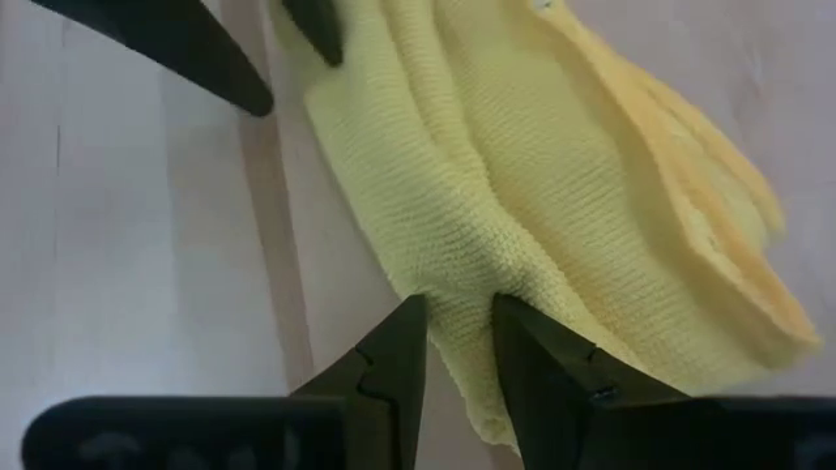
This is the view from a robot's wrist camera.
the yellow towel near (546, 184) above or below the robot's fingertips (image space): above
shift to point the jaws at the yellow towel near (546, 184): right by 2.4 centimetres, then up by 2.9 centimetres
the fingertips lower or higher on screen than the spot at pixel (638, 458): higher
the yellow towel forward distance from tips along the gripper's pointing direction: 1.7 centimetres
